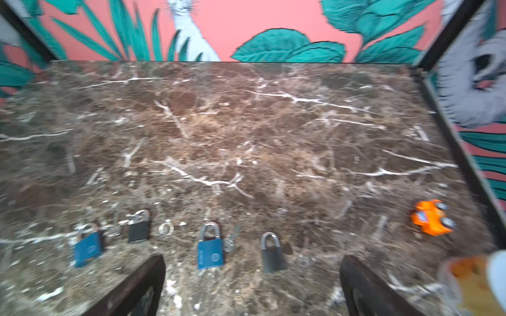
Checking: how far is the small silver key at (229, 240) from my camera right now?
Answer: 280 mm
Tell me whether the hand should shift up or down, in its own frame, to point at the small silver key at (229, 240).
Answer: down
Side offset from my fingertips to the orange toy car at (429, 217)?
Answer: right 259 mm
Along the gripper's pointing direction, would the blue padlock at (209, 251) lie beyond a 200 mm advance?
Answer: no
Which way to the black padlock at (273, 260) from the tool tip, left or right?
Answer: right
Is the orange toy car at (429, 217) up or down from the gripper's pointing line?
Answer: down
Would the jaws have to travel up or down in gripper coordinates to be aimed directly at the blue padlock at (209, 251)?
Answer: down
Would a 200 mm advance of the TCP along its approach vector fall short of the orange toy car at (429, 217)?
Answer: no
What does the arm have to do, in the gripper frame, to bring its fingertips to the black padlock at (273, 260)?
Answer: right 34 mm, down 140 mm, forward 105 mm
